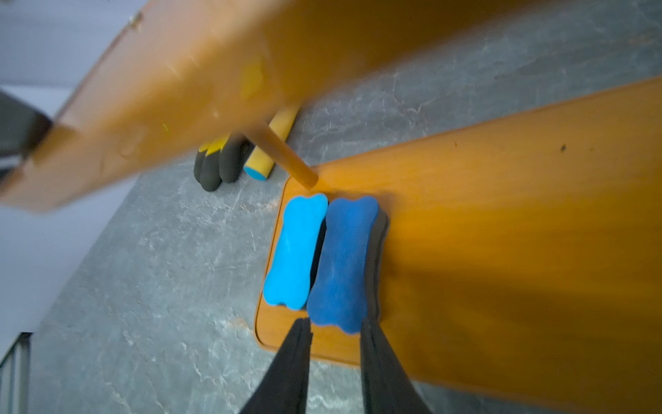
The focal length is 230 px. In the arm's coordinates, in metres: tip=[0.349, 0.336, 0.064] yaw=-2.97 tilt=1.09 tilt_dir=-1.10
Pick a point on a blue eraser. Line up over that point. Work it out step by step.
Blue eraser: at (286, 289)
Spot straight below the gripper: (350, 336)
Gap right in the picture ≈ -0.043 m
Gap up in the picture ≈ 0.024 m
Picture right, in the arm's axes = (cos(yaw), sin(yaw)) = (cos(-2.97), sin(-2.97)) = (-0.985, -0.171)
Picture up, in the arm's axes = (-sin(yaw), cos(yaw)) = (0.171, -0.985)
Move = gap right · picture right + gap up · picture up = -0.043 · (-0.985, -0.171) + 0.024 · (0.171, -0.985) = (0.046, -0.016) m
Target = tip + move = (0.349, 0.336) + (0.046, -0.016) = (0.395, 0.320) m
Distance to move = √(0.046² + (-0.016)²) = 0.049 m
Lined up already (within 0.02 m)? 0.049 ≥ 0.02, so no
